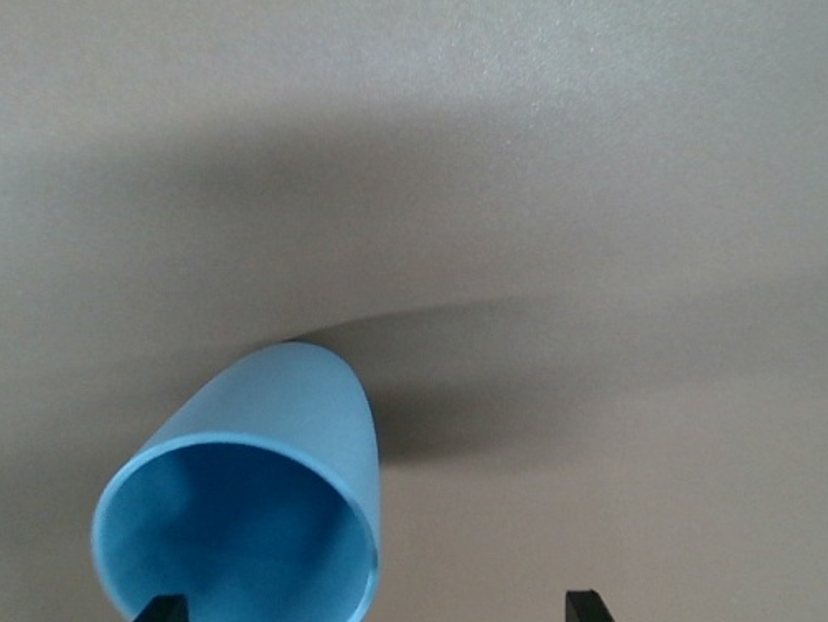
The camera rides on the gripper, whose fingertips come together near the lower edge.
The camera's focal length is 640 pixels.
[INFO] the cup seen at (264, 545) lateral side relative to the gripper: left
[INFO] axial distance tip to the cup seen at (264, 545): 2.6 inches
